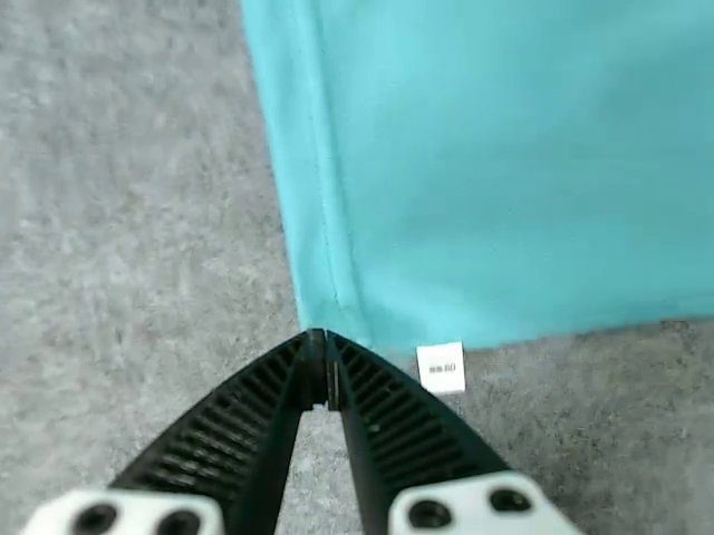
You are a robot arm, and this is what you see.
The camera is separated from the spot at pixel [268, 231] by 6.9 inches.
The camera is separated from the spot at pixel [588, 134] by 6.4 inches.
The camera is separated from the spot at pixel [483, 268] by 6.7 inches.
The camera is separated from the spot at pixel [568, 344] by 7.0 inches.
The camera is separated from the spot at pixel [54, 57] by 6.4 inches.
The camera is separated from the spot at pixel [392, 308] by 6.8 inches.
